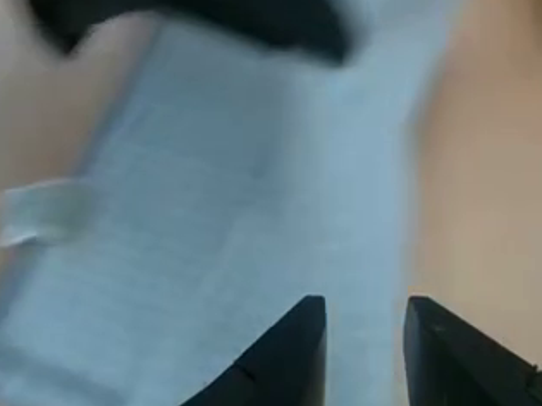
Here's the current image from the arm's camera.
Out of point (388, 64) and point (61, 36), closest to the camera is point (61, 36).
Out of point (341, 14) and the grey towel at (227, 172), closest to the camera is point (341, 14).
Out of point (479, 11) and point (110, 315), closest to the camera is point (110, 315).
Point (74, 184) appears at a camera distance of 22 cm.
